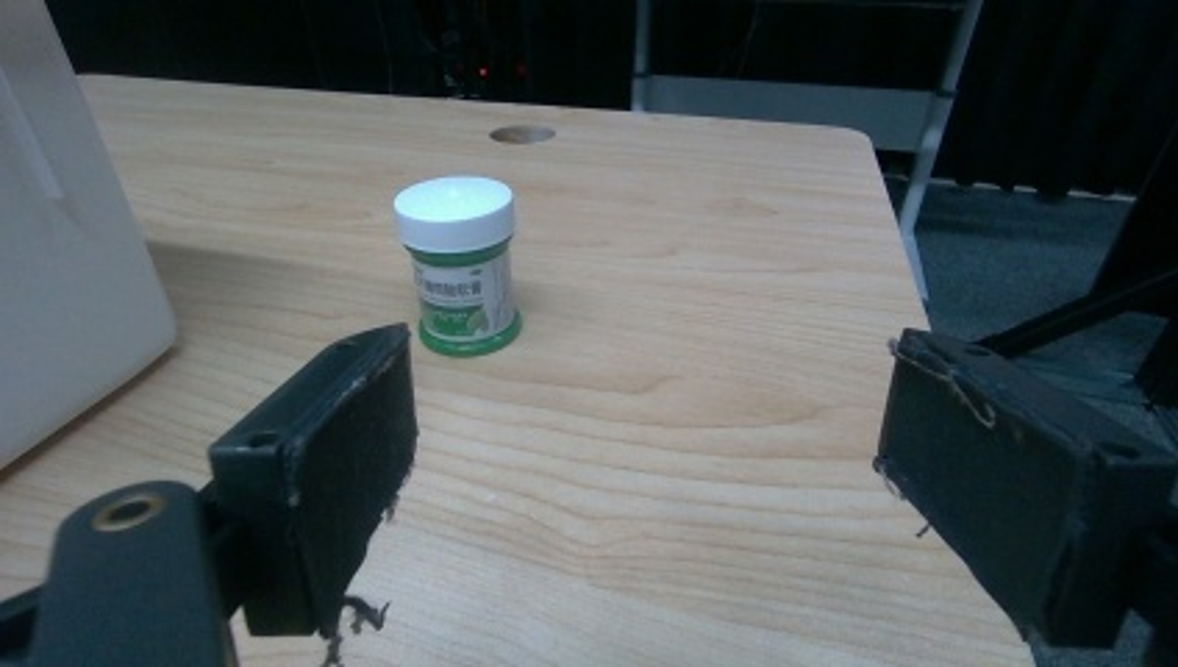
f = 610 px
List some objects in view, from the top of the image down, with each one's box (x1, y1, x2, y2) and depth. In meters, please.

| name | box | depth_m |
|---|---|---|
| white plastic box | [0, 0, 175, 467] | 0.184 |
| green bottle with white lid | [392, 175, 522, 356] | 0.192 |

